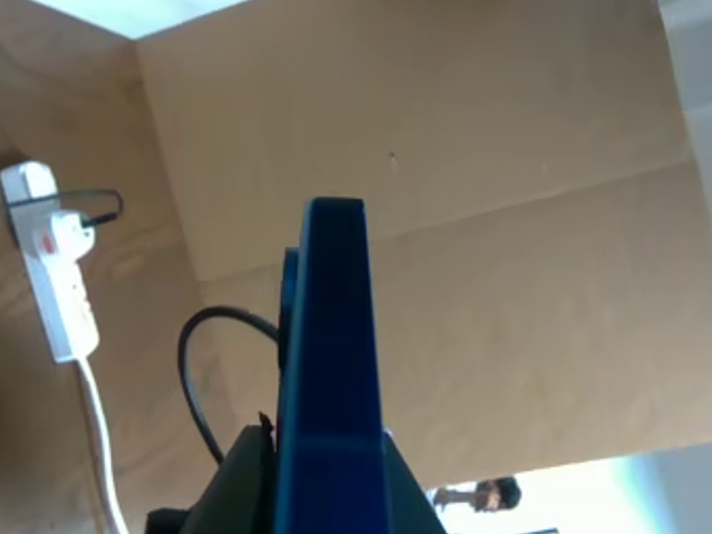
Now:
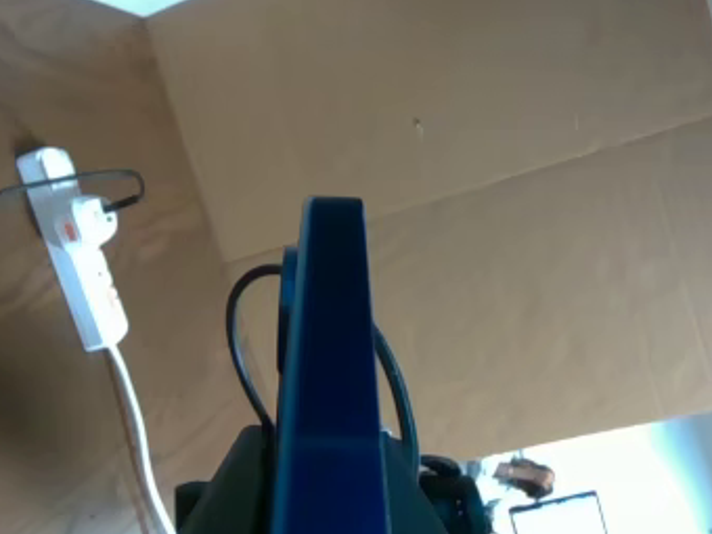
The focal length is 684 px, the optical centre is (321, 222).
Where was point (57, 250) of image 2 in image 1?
[34, 261]
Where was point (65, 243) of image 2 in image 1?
[42, 256]
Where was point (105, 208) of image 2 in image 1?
[84, 223]
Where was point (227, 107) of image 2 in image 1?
[210, 131]
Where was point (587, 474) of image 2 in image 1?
[550, 509]
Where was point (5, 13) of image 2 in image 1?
out of view
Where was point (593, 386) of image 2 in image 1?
[552, 420]
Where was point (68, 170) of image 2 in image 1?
[50, 186]
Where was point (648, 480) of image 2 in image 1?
[611, 520]
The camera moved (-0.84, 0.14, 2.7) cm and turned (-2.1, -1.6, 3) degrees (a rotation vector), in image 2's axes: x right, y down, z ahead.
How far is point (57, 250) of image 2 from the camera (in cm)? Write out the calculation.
In image 1: (34, 261)
Lens distortion: small
Without the rotation = (34, 261) rotated by (2.1, 1.6, -3) degrees = (58, 250)
Shift in x = 58 - 57 = 1 px, too small to triangulate
Estimated depth ~ 66.8 cm
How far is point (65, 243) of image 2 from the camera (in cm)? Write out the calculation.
In image 1: (42, 256)
Lens distortion: small
Without the rotation = (42, 256) rotated by (2.1, 1.6, -3) degrees = (66, 245)
Shift in y = 245 - 243 = 2 px, too small to triangulate
Estimated depth ~ 65.5 cm
